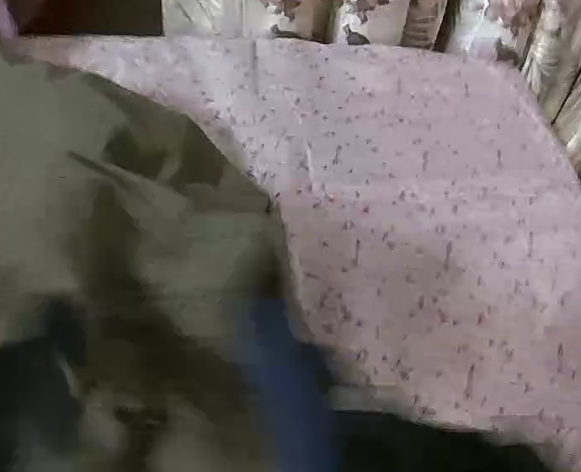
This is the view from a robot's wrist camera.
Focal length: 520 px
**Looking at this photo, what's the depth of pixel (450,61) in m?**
0.356 metres

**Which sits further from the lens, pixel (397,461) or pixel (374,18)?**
Pixel (374,18)

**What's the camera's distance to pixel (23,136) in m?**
0.218 metres

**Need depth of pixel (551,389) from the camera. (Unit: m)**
0.220 metres

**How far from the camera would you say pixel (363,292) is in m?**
0.237 metres

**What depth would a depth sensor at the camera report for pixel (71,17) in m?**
1.442 metres

